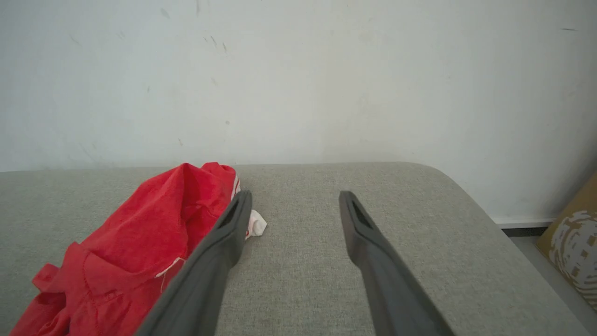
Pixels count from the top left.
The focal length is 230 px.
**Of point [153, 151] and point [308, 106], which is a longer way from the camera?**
point [153, 151]

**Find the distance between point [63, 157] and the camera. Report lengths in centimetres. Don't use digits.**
sixty centimetres

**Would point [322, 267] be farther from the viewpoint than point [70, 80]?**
nope

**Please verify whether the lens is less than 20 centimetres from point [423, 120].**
nope

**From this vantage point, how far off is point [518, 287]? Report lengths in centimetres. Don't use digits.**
twenty-three centimetres

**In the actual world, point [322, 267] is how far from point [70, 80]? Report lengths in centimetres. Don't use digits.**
sixty-four centimetres

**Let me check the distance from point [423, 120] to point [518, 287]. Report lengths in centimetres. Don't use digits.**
thirty-six centimetres

